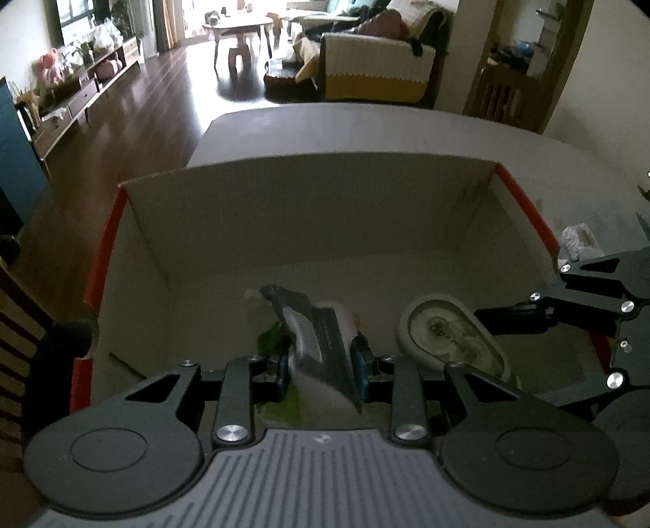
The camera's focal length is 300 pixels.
Depth reading at the spot at pixel (187, 81)? -> about 2.272 m
Depth of the cardboard box seen at (309, 211) from the viewer? -> about 0.217 m
What's the camera's distance to the correction tape dispenser seen at (451, 333)? -> about 0.172 m
Compare the depth of the spot at pixel (304, 189) and the dark flat packet seen at (321, 345). Which is farther? -> the spot at pixel (304, 189)
Next, the distance between the spot at pixel (221, 137) and the cardboard box seen at (309, 211). -> about 0.251 m
Tell me which of the spot at pixel (221, 137) and the spot at pixel (408, 195) is more distant from the lens. -> the spot at pixel (221, 137)
Who is nearer to the camera, the spot at pixel (197, 124) or the spot at pixel (435, 217)? -> the spot at pixel (435, 217)
How far is the spot at pixel (487, 184) from me, looking through this camera? -> about 0.219 m
